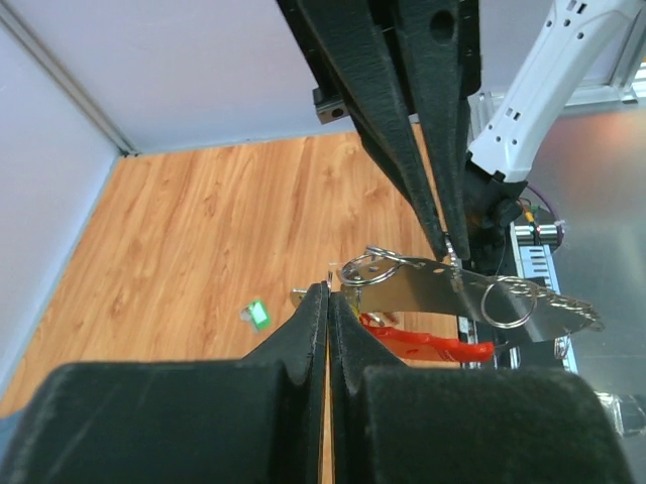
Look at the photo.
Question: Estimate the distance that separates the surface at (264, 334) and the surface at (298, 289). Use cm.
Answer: approximately 8.9 centimetres

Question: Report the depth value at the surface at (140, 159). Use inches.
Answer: approximately 34.5 inches

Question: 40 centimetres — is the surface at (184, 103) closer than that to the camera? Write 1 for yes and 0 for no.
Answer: 0

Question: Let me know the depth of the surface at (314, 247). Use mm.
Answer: approximately 644 millimetres

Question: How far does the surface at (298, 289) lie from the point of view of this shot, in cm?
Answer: approximately 55.6 centimetres

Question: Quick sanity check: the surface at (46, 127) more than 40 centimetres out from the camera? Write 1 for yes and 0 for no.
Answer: 1

